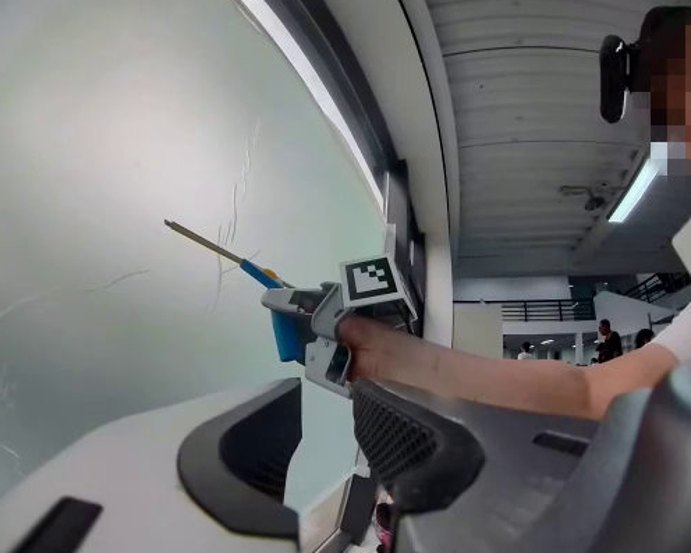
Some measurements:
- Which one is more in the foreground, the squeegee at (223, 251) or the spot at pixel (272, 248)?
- The squeegee at (223, 251)
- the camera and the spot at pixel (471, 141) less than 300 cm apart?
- Yes
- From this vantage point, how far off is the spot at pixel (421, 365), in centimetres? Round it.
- 21 cm
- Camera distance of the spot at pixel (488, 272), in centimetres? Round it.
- 286 cm
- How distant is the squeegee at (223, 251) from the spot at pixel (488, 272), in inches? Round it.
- 136 in
